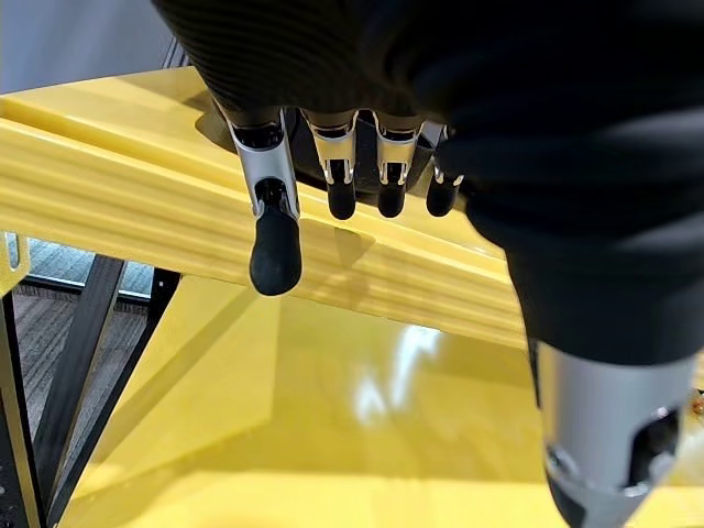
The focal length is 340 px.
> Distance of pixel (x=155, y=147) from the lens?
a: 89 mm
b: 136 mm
b
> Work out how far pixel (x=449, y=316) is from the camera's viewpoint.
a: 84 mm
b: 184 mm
b
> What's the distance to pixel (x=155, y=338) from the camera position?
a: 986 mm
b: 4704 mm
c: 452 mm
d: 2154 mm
c
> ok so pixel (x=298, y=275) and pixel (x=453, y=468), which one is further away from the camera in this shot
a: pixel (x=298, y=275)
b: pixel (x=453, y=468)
b
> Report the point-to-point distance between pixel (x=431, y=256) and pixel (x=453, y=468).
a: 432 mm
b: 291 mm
a
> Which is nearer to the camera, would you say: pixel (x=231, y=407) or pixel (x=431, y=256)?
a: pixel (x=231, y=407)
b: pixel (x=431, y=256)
b
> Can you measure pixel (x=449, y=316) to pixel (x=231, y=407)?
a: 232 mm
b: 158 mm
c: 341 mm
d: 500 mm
c
